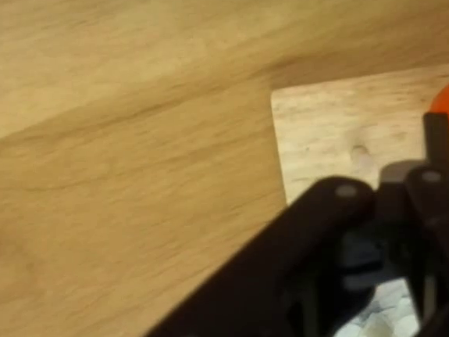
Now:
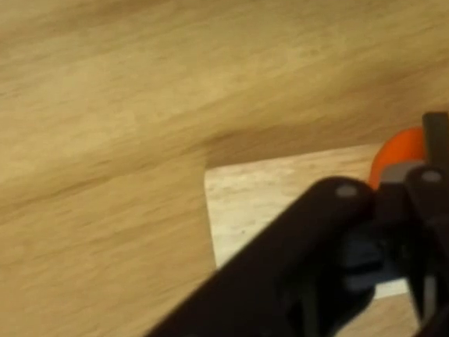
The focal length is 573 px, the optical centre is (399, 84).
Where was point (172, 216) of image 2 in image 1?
[240, 137]
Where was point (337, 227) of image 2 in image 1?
on the gripper
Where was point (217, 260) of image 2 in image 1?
[284, 177]
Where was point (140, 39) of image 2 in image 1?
out of view
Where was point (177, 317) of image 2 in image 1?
on the gripper
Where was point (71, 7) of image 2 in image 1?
out of view
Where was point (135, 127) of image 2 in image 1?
[205, 52]
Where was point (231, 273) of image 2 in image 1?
on the gripper
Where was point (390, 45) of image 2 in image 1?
out of view
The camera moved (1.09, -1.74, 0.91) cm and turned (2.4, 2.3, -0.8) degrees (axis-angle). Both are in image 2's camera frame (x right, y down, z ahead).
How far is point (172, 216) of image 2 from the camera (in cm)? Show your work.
Match in image 1: (240, 137)
Lens distortion: small
With the camera's turn undone = (240, 137) rotated by (-2.4, -2.3, 0.8) degrees = (213, 160)
Shift in y = 160 − 216 = -56 px
Pixels from centre = 160 − 84 = 76 px
Depth = (focal length × move down − pixels from centre × move ahead) / shift = (573 × (-1.74) − 76 × 0.91) / (-56) = (-997.02 − 69.16) / (-56) = -1066.18 / (-56) = 19.0 cm
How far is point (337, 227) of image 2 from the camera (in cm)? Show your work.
Match in image 1: it moves with the camera, so can't triangulate
Depth ≈ 10.6 cm
